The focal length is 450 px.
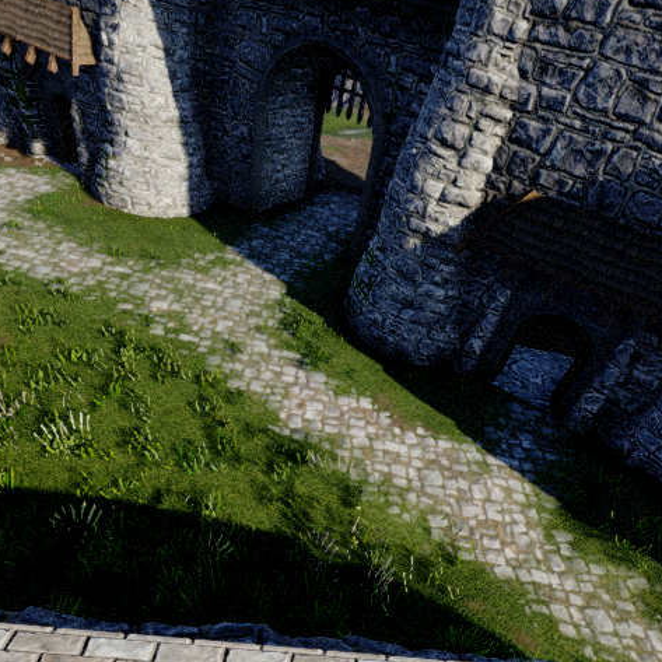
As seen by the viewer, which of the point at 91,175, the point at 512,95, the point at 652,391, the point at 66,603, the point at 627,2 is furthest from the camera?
the point at 91,175

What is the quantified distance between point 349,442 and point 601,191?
7790 mm

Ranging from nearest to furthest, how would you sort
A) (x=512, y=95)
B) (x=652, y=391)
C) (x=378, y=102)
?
1. (x=512, y=95)
2. (x=652, y=391)
3. (x=378, y=102)

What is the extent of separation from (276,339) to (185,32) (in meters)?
11.0

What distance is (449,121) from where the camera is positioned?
10336 mm

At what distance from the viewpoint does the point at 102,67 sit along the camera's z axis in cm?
1548

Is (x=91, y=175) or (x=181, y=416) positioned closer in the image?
(x=181, y=416)

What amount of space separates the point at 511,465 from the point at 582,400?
9.61 feet

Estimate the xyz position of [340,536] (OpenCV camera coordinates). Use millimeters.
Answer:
(201, 3930, 8280)

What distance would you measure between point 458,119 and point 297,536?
9463 mm

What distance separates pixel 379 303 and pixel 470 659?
32.0 feet

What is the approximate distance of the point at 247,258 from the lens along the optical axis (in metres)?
16.3

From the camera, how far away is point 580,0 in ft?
28.3

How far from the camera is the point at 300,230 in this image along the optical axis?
19.2 metres

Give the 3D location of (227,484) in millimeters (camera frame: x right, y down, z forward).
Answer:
(-2037, 3077, 8812)

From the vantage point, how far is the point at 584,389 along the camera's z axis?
11548 millimetres

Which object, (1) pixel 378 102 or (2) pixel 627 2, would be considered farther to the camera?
(1) pixel 378 102

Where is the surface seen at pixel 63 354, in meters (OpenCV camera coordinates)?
(-6.34, 0.61, 10.97)

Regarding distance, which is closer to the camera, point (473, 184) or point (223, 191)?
point (473, 184)

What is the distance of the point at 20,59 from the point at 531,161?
62.2 feet

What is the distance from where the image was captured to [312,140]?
68.2 feet

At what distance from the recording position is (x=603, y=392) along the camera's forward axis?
1105cm

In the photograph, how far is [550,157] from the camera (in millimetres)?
9867
